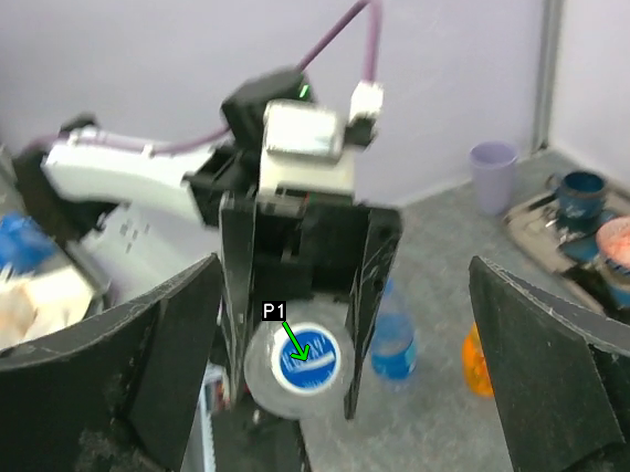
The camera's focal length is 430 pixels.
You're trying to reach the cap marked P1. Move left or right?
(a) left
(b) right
a
